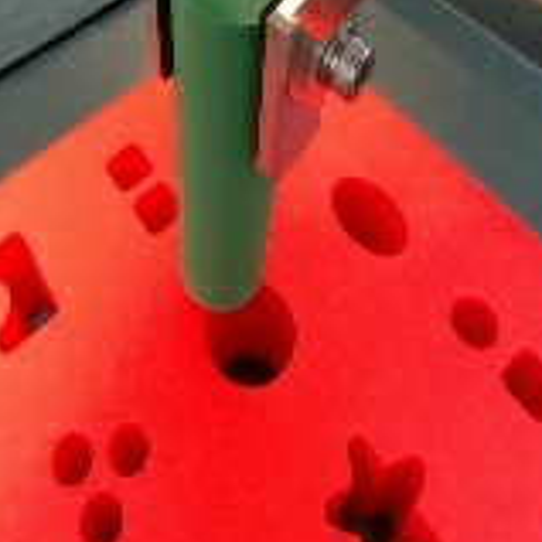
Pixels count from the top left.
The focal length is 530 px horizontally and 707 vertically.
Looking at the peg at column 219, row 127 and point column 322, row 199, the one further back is point column 322, row 199.
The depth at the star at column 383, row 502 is 21.2 cm.
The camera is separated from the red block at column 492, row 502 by 19.0 cm.
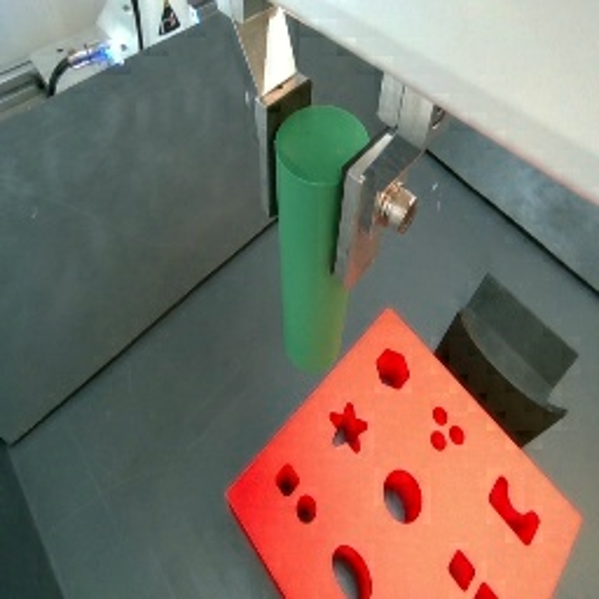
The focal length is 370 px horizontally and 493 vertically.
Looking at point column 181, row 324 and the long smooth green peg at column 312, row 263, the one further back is point column 181, row 324.
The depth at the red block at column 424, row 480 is 33.2 cm.
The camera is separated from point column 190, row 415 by 39.7 cm.
